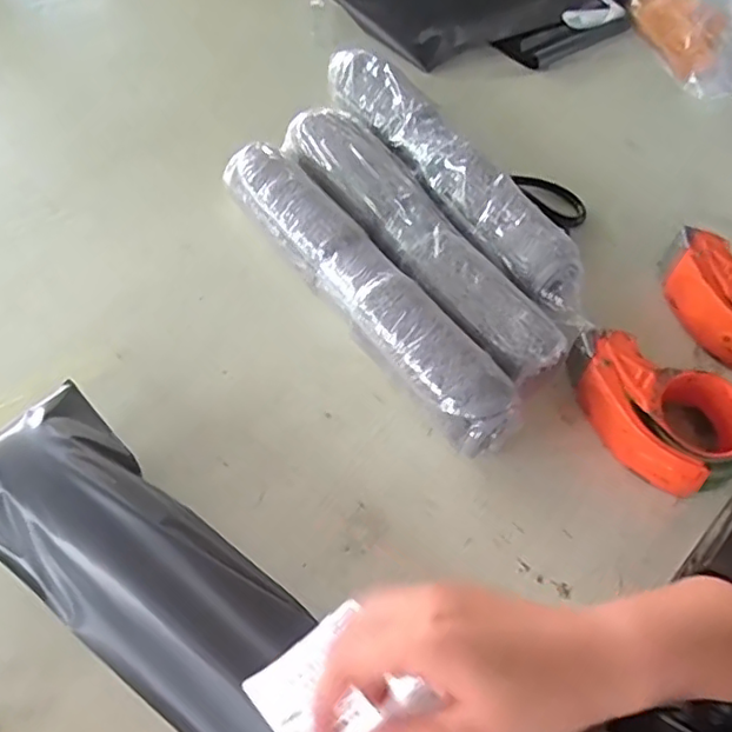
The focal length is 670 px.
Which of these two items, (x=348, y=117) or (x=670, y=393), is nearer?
(x=670, y=393)

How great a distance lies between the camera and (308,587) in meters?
0.508

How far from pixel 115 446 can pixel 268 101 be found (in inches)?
19.68

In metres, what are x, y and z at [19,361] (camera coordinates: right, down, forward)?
(-0.315, -0.004, 0.609)

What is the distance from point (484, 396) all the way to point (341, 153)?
1.062ft

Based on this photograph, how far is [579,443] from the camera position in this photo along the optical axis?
0.595 m

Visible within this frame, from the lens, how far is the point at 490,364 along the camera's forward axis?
1.826ft

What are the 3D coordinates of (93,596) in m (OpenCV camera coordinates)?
(-0.181, 0.153, 0.445)

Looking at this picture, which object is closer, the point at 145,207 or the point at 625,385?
the point at 625,385

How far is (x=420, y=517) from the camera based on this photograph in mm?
543

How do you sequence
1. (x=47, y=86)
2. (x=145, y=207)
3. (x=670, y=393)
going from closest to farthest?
1. (x=670, y=393)
2. (x=145, y=207)
3. (x=47, y=86)

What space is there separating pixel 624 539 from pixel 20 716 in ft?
1.505

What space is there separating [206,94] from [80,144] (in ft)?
0.540

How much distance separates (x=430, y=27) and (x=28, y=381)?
2.378 feet

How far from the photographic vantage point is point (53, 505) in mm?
458

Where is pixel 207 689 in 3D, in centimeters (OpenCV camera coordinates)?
(-9.7, 19.8, 41.0)

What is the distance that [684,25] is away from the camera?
3.267ft

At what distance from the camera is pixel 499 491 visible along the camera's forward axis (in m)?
0.556

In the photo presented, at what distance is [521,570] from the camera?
0.524m

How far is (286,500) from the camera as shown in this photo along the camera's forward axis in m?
0.545

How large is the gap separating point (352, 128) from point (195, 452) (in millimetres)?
399

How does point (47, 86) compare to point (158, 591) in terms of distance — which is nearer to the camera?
point (158, 591)

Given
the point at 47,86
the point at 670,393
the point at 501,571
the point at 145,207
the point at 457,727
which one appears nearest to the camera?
the point at 457,727
